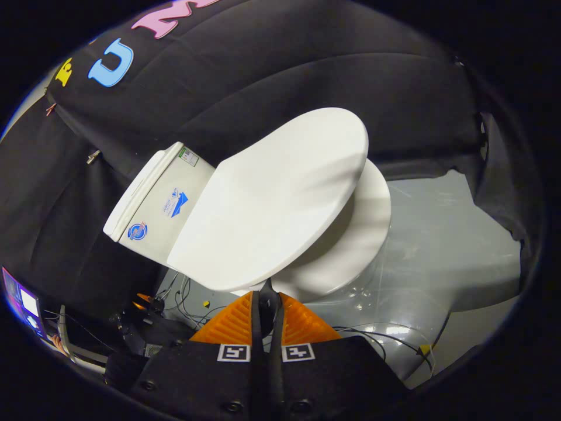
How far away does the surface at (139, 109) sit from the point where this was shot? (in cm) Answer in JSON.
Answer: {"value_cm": 54}
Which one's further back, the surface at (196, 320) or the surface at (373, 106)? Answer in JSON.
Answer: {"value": "surface at (196, 320)"}
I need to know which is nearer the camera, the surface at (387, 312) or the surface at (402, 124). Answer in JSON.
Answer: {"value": "surface at (387, 312)"}
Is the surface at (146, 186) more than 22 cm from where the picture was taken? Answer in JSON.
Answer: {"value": true}
